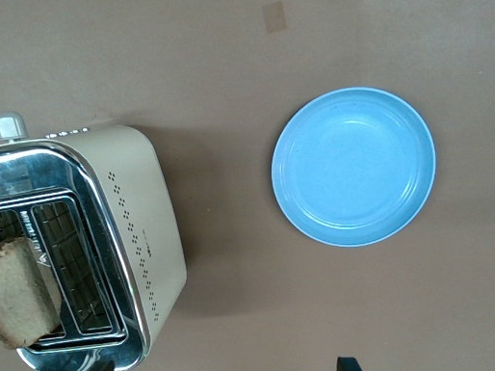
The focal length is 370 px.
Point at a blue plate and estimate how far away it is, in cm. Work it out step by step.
Position in the image: (352, 172)
Endpoints: (272, 167), (434, 167)
Span in pixels = 434 − 272 = 162 px
Real span ≈ 19.9 cm
Distance = focal length × real span ÷ span in pixels = 370 × 19.9 ÷ 162 = 45.5 cm
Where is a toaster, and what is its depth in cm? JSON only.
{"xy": [83, 192], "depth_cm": 32.8}
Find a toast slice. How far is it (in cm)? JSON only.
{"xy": [13, 307], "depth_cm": 34.5}
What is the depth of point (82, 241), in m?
0.35
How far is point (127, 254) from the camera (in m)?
0.36
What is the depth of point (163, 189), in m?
0.48
